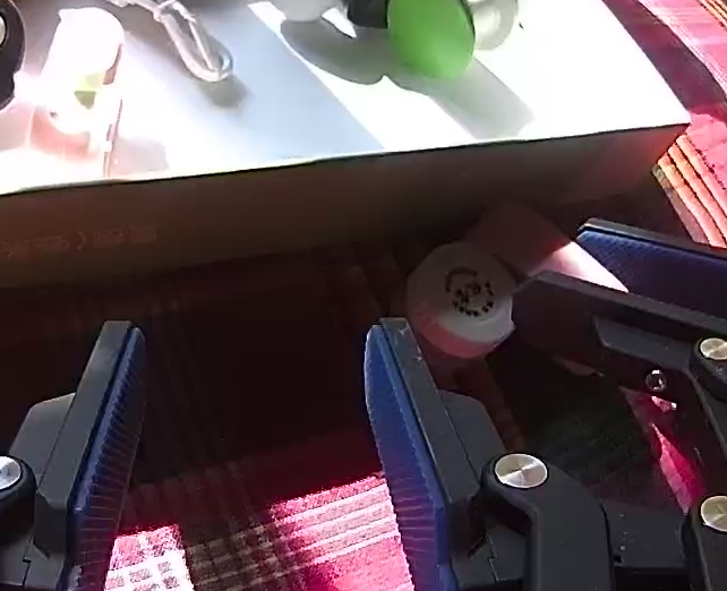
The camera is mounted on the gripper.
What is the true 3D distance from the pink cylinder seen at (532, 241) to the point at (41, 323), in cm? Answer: 11.6 cm
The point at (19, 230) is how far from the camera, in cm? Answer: 11.9 cm
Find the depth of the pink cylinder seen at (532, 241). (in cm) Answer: 16.9 cm
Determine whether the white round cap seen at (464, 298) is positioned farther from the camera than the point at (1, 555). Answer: yes
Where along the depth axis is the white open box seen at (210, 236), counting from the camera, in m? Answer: 0.147 m
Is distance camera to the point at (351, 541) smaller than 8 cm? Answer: no
